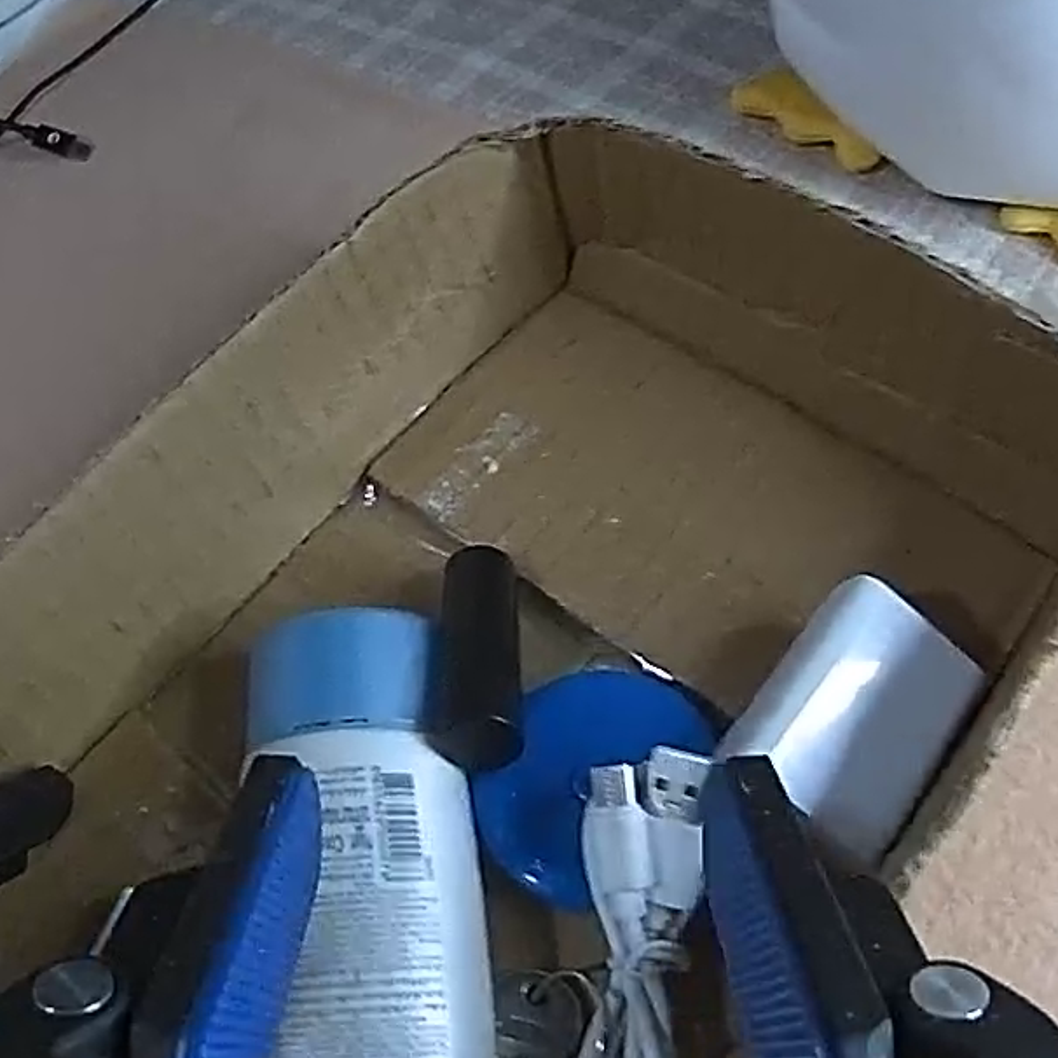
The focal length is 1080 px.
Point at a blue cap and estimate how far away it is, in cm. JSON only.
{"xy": [332, 667], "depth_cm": 21.5}
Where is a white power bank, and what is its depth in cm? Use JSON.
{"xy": [875, 692], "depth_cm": 18.9}
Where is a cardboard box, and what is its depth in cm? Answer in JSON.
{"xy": [624, 360], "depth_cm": 27.8}
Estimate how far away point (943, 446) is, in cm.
23.5
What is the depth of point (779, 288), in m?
0.244
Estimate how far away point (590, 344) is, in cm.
28.4
